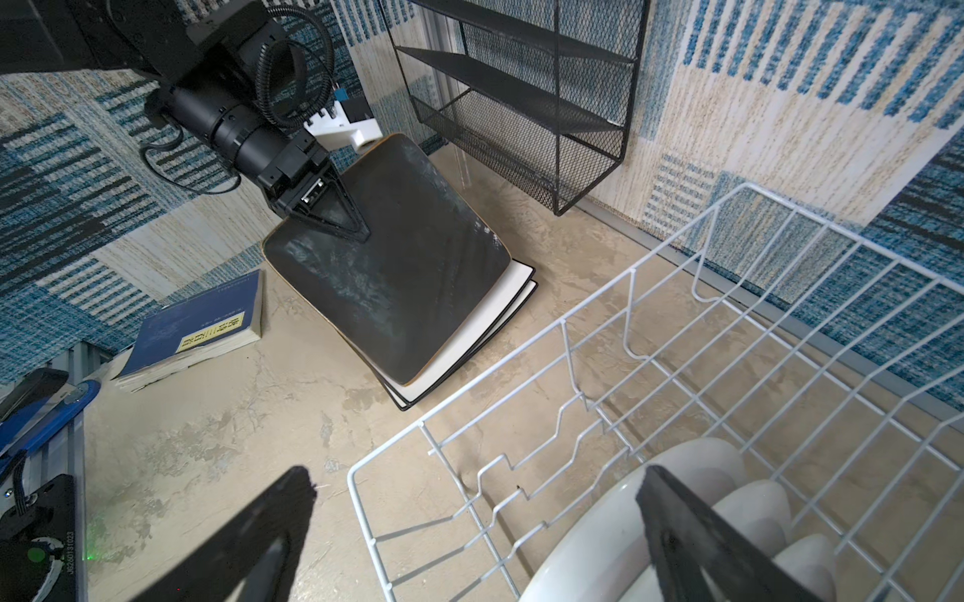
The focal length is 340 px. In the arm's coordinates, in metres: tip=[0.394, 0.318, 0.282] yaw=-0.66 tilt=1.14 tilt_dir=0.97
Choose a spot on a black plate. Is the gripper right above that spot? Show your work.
Black plate: pixel (407, 271)
Going straight down, the gripper lands at: (514, 554)
Offset right in the picture: about -0.098 m
Offset up in the picture: about 0.243 m
Picture right, in the arm's axes = (cos(yaw), sin(yaw)) = (cos(-0.66), sin(-0.66)) = (0.790, -0.613)
Picture up, in the arm's axes = (-sin(yaw), cos(yaw)) = (0.613, 0.790)
Move = offset right * picture right + offset up * picture up = -0.098 * (0.790, -0.613) + 0.243 * (0.613, 0.790) = (0.072, 0.252) m
New position = tip + move = (0.394, 0.318) + (0.072, 0.252) = (0.466, 0.570) m
Length of the move = sqrt(0.072^2 + 0.252^2) = 0.262 m
Lined up (within 0.02 m)? 0.262 >= 0.02, so no
